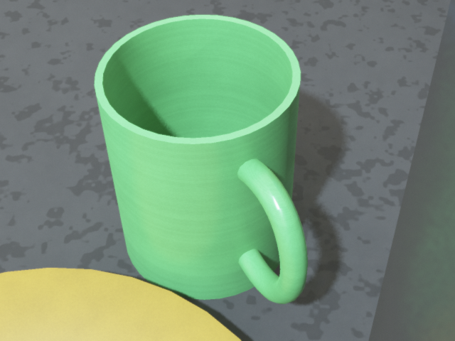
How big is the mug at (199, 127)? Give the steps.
Physical span ≈ 12.2 cm
Opposite edges: (195, 15), (206, 299)
Span in pixels = √((206 − 195)² + (299 − 15)²) = 284 px
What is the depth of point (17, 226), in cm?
34.0
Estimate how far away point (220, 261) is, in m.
0.290
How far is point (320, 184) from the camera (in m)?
0.356
